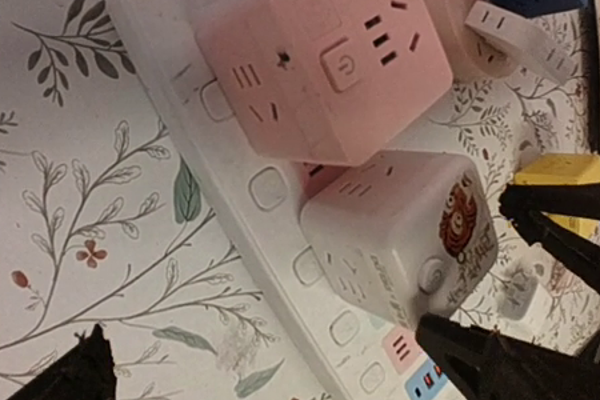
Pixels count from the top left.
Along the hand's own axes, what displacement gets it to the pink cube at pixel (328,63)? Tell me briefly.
Go 0.9 cm right, 5.1 cm up and 6.1 cm forward.
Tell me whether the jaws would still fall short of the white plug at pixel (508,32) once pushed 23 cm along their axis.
no
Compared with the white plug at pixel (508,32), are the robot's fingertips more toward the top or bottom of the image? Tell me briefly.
The robot's fingertips are nearer the bottom of the image than the white plug at pixel (508,32).
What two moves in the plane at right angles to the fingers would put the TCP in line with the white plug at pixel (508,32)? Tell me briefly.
You'd go 11.2 cm right and 4.3 cm up.
